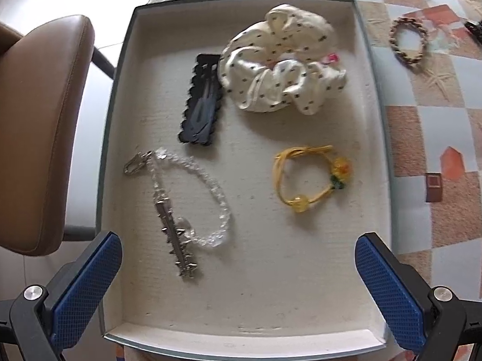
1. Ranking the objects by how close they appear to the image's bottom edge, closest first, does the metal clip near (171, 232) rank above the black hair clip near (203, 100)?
yes
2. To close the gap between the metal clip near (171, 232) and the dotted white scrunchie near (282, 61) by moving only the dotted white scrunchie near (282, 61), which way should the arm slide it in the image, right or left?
left
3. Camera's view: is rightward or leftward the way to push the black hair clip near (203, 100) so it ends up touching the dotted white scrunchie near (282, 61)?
rightward
